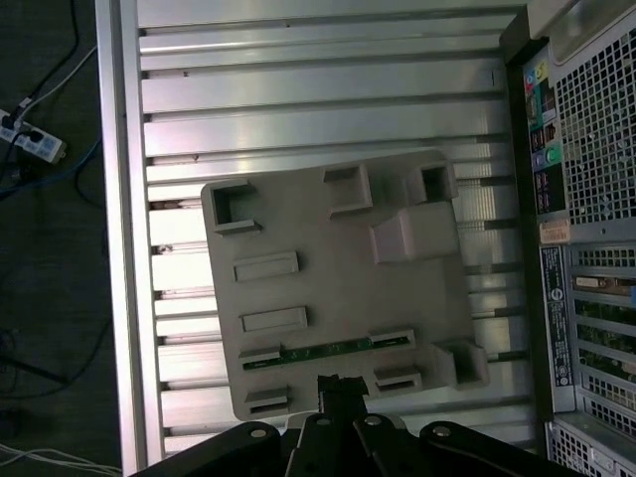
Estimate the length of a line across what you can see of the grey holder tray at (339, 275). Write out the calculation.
Real size: about 21.5 cm
Edges: (217, 302), (462, 265)
Size in the image = sqrt((462 - 217)^2 + (302 - 265)^2) = 248 px
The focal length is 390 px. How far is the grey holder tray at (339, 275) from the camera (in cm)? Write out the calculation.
Depth = focal length * real size / size in the image = 390 * 21.5 / 248 = 33.8 cm
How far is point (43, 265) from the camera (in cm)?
115.3
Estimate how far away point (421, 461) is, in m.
0.090
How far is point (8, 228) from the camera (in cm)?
115.3
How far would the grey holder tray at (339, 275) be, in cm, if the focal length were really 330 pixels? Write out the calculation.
Depth = focal length * real size / size in the image = 330 * 21.5 / 248 = 28.6 cm
